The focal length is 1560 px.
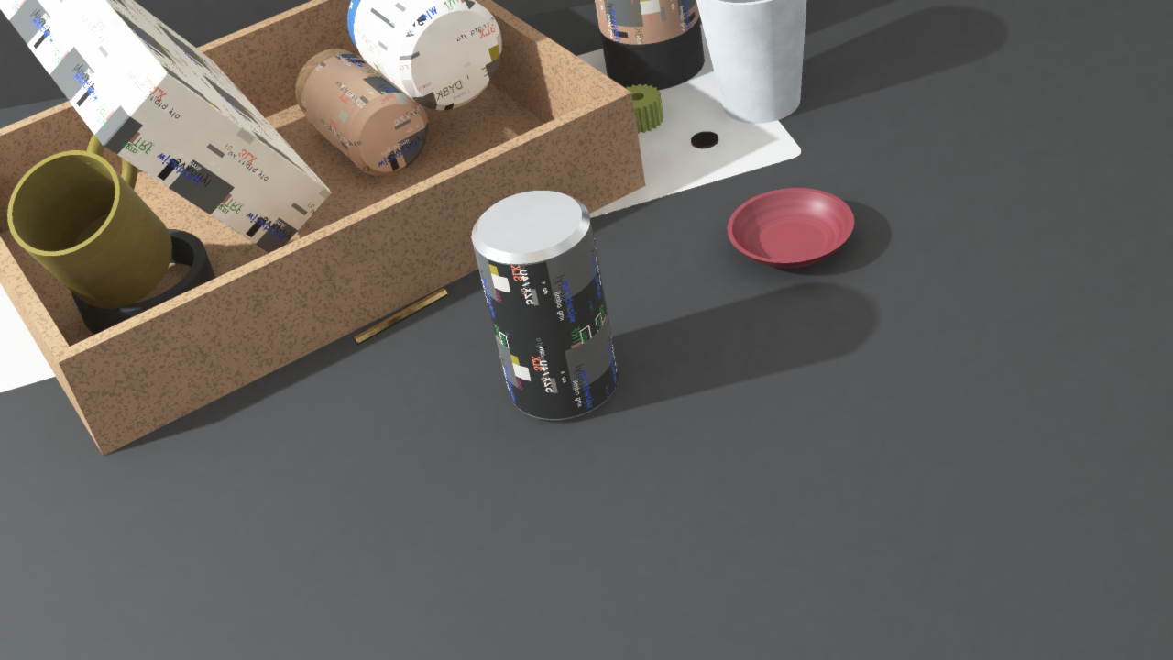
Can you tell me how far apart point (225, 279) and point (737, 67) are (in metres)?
0.386

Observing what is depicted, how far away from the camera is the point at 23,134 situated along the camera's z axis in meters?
1.122

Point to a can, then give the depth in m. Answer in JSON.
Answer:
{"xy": [546, 303], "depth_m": 0.845}

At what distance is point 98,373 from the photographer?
911mm

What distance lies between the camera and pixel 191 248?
1058 millimetres

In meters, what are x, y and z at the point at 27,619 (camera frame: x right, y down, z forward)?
(-0.303, 0.157, 0.845)

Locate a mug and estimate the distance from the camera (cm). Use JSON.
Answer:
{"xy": [76, 213], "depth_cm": 102.0}

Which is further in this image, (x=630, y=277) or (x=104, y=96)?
(x=630, y=277)

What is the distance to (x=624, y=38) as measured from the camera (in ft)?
3.769

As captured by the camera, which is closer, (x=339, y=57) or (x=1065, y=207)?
(x=1065, y=207)

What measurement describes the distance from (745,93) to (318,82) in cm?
31.0

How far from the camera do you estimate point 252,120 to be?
1.022m

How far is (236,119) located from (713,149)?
33.4cm

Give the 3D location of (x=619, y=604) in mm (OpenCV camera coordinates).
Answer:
(17, 139, 791)

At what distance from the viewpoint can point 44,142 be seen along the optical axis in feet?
3.718

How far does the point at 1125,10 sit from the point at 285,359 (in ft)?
2.195

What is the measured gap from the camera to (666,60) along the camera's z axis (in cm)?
115.7

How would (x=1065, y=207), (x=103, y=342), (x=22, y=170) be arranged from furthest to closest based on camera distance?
(x=22, y=170) → (x=1065, y=207) → (x=103, y=342)

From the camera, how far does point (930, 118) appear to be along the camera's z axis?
108.8 centimetres
